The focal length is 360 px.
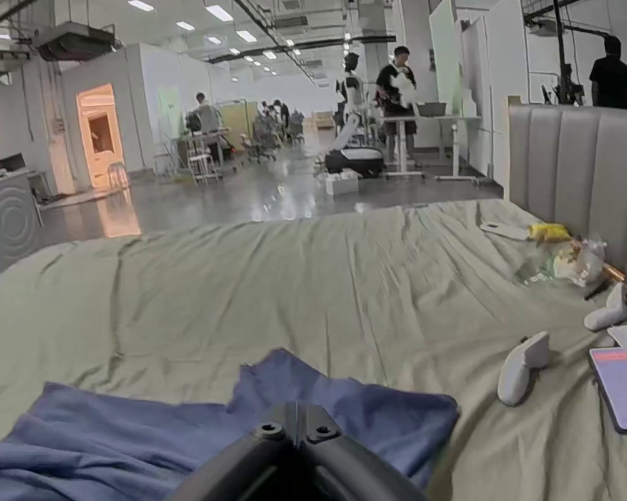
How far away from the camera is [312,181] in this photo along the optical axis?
4.480 meters

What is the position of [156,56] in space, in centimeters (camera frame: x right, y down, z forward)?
(-335.6, -423.1, 646.3)

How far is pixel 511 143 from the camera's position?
1066 mm

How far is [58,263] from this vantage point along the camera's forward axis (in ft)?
3.470

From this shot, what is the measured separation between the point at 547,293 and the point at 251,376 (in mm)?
559

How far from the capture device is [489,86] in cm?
304.3

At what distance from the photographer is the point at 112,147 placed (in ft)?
22.193

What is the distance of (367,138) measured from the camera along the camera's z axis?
4328mm

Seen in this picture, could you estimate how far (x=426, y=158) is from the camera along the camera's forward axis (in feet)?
16.520

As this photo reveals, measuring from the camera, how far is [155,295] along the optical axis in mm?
756

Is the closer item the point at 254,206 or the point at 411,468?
the point at 411,468

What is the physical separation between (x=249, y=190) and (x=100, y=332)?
3980mm

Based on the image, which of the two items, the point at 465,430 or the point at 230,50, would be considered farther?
the point at 230,50

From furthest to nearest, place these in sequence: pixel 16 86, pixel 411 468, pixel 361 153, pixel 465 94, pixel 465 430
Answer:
pixel 16 86 → pixel 361 153 → pixel 465 94 → pixel 465 430 → pixel 411 468

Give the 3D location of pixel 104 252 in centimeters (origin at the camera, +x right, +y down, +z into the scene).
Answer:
(-73.9, 0.4, 111.2)

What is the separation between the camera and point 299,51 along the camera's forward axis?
22.361 ft

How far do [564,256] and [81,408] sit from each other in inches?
36.01

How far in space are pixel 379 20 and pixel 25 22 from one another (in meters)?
7.569

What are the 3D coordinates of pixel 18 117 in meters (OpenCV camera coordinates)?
(-6.373, -2.949, 5.575)

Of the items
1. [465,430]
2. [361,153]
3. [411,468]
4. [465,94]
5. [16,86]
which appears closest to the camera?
[411,468]

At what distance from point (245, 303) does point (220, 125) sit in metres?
6.282

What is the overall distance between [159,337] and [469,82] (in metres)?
4.194

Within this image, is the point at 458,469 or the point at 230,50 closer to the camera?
the point at 458,469
